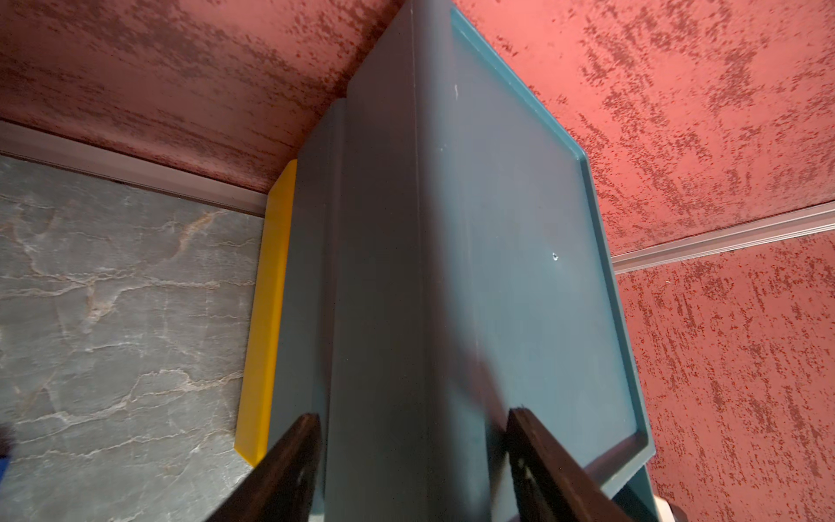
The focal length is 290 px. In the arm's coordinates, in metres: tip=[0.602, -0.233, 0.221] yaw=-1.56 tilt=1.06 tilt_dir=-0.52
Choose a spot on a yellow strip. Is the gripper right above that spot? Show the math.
Yellow strip: pixel (259, 370)
Going straight down, the gripper lands at: (414, 424)
Offset right in the picture ≈ -0.009 m
Offset up in the picture ≈ 0.020 m
Picture right, in the arm's axes = (cos(yaw), sin(yaw)) = (cos(-1.56), sin(-1.56)) = (0.011, -1.000)
Picture up, in the arm's axes = (-sin(yaw), cos(yaw)) = (1.000, 0.011)
Move = offset right × picture right + offset up × picture up = -0.009 × (0.011, -1.000) + 0.020 × (1.000, 0.011) = (0.020, 0.009) m
Target = tip + move = (0.602, -0.233) + (0.020, 0.009) = (0.622, -0.224) m
Length of the move = √(0.020² + 0.009²) = 0.022 m
Lined up (within 0.02 m)? 0.022 ≥ 0.02, so no
